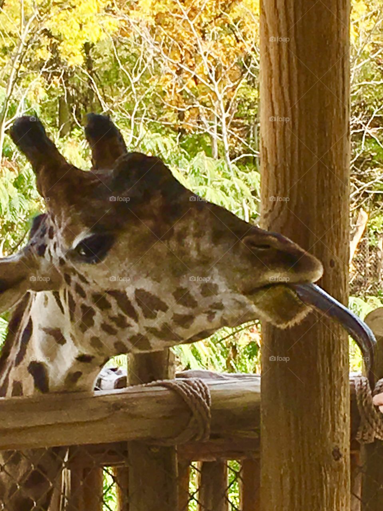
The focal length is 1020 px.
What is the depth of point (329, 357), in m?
2.10
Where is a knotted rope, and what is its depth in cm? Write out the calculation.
Pixel: (195, 405)
Endpoints: (185, 379), (196, 440)
Apparent size = sqrt((196 - 185)^2 + (440 - 379)^2) = 62 px
True size ≈ 13.0 cm
Depth = focal length * true size / apparent size = 1020 * 13.0 / 62 = 213.9 cm
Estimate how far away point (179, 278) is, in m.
1.86
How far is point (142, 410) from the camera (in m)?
2.08
